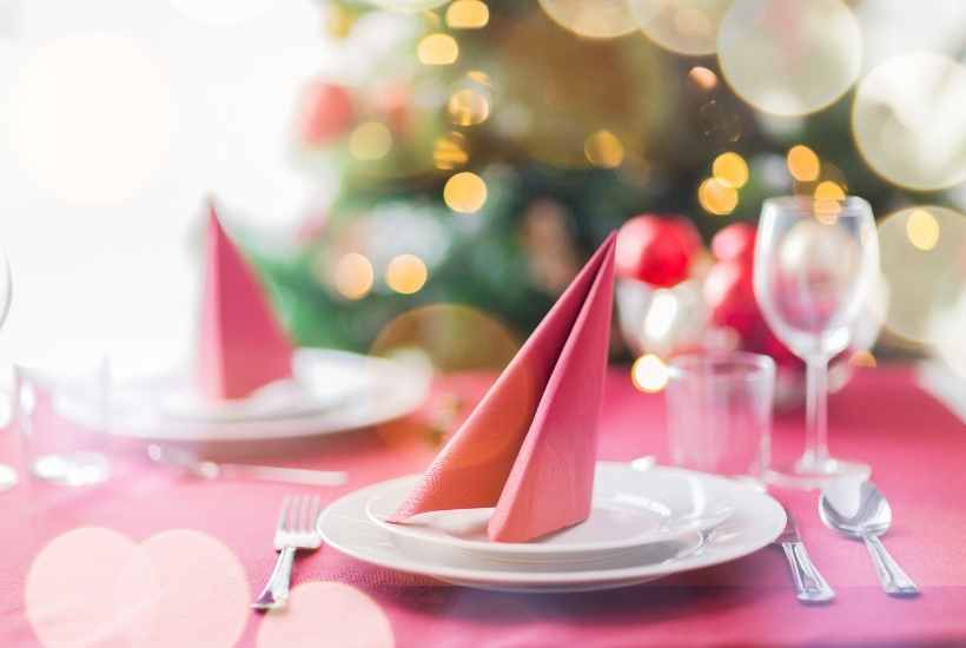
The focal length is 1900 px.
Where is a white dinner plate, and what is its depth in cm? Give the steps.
Pixel: (576, 575)
Edges: (332, 547), (781, 529)
Apparent size = sqrt((781 - 332)^2 + (547 - 529)^2) = 449 px
True size: about 24.6 cm
Distance from the camera = focal length * true size / apparent size = 1900 * 24.6 / 449 = 104.1 cm
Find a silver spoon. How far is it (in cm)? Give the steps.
Pixel: (865, 526)
Edges: (834, 480), (908, 595)
Apparent size = sqrt((908 - 834)^2 + (595 - 480)^2) = 137 px
True size: about 8.3 cm
Distance from the camera = focal length * true size / apparent size = 1900 * 8.3 / 137 = 115.1 cm
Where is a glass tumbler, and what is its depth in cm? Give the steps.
Pixel: (721, 412)
Edges: (716, 354), (726, 475)
Apparent size = sqrt((726 - 716)^2 + (475 - 354)^2) = 121 px
True size: about 8.6 cm
Distance from the camera = focal length * true size / apparent size = 1900 * 8.6 / 121 = 135.0 cm
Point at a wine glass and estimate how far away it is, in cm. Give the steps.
Pixel: (815, 305)
Edges: (813, 487), (815, 199)
Apparent size = sqrt((815 - 813)^2 + (487 - 199)^2) = 288 px
True size: about 20.2 cm
Distance from the camera = focal length * true size / apparent size = 1900 * 20.2 / 288 = 133.3 cm
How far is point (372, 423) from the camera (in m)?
1.419
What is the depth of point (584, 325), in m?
1.086
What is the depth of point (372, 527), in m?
1.094
